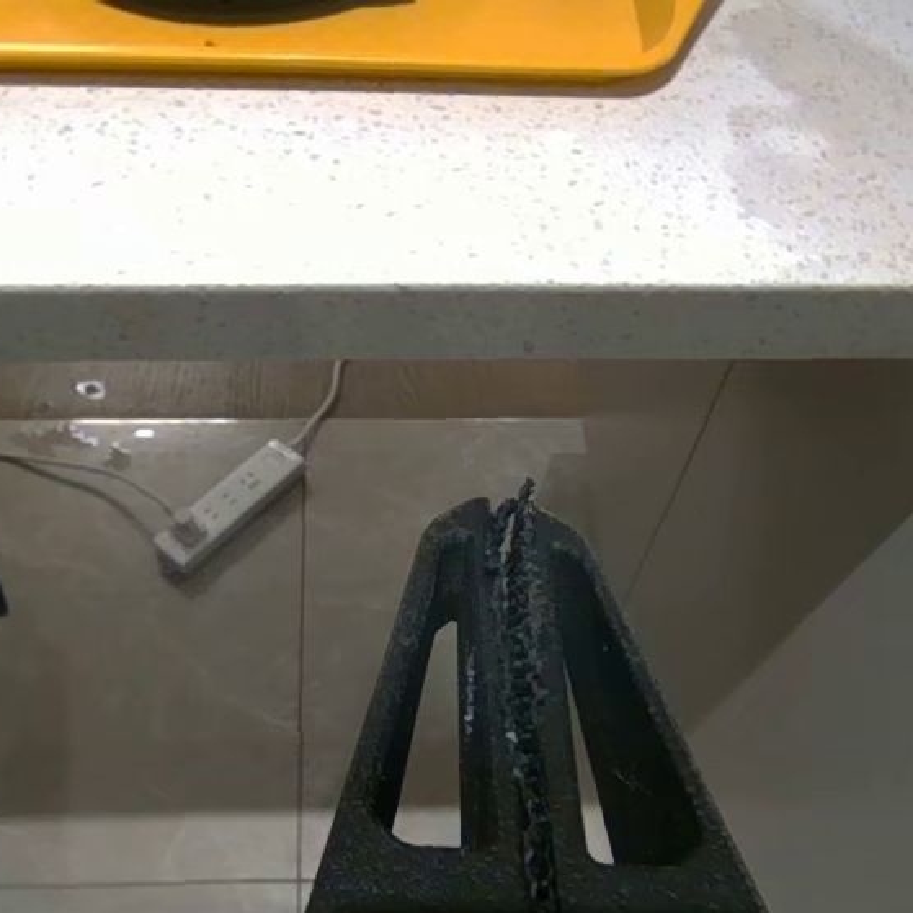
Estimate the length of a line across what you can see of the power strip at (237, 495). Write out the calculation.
True size ≈ 22.1 cm
Opposite edges: (161, 561), (293, 449)
Size in pixels = √((293 − 161)² + (561 − 449)²) = 173 px
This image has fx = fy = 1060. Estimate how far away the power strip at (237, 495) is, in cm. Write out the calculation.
Distance from the camera = focal length × true size / size in pixels = 1060 × 22.1 / 173 = 135.4 cm
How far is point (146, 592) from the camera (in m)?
1.245
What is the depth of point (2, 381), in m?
1.400
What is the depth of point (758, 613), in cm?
73.4
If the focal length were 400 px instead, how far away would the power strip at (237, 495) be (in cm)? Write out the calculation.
Distance from the camera = focal length × true size / size in pixels = 400 × 22.1 / 173 = 51.1 cm
